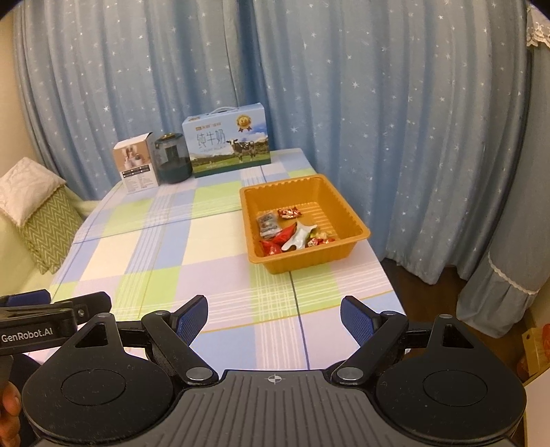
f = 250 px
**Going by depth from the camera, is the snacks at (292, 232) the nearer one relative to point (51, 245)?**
yes

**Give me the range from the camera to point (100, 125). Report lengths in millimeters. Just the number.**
1090

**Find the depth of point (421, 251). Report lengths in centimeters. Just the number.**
123.9

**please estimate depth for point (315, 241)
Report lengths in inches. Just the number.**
20.1

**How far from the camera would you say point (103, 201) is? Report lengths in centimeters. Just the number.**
84.8

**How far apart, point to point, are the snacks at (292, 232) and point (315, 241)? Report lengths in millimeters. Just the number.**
54

